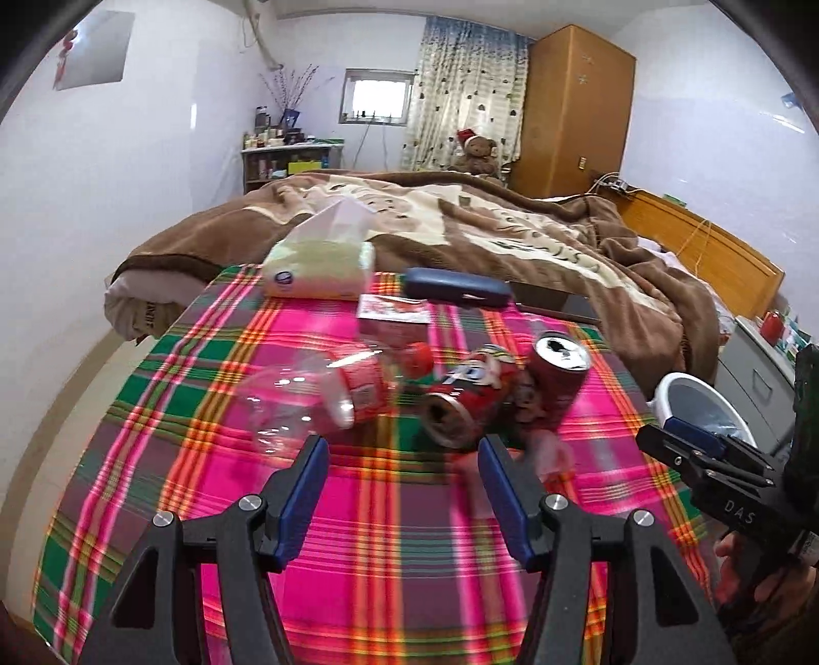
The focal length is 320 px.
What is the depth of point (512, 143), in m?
2.02
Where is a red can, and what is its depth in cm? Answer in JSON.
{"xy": [456, 407], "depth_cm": 20.6}
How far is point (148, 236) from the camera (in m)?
1.07
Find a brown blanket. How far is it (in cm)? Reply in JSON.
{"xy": [487, 229], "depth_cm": 95.3}
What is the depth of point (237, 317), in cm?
33.6
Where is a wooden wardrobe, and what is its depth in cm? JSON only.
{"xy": [581, 130], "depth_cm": 139.5}
